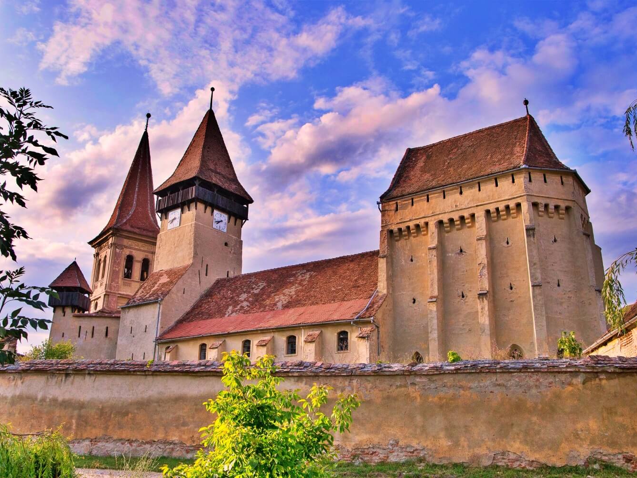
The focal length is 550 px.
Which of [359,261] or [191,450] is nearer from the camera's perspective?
[191,450]

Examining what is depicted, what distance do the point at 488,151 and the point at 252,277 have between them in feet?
54.1

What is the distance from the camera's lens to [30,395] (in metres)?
13.7

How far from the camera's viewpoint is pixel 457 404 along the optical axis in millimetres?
11448

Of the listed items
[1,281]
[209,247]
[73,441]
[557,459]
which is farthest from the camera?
[209,247]

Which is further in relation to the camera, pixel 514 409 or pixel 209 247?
pixel 209 247

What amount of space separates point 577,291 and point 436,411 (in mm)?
16036

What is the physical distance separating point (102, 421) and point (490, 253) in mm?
19219

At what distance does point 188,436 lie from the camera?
40.9 ft

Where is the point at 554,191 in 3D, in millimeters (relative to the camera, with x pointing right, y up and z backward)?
(10981, 2197, -26052)

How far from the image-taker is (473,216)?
27.3m

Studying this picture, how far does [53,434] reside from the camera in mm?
7044

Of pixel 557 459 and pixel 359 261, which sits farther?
pixel 359 261

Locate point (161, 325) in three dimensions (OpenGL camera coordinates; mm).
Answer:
(-9501, -5225, -33196)

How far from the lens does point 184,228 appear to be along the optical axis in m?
38.6

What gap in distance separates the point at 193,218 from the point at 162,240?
141 inches

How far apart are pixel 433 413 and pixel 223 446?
246 inches

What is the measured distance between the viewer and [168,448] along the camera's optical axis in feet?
41.0

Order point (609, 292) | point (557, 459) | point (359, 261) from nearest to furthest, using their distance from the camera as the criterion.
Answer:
point (609, 292) < point (557, 459) < point (359, 261)

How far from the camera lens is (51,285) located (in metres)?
38.3

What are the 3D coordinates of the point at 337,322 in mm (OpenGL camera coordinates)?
(899, -3954, -26205)

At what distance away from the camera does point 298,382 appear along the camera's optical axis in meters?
12.4

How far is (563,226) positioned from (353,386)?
1777cm
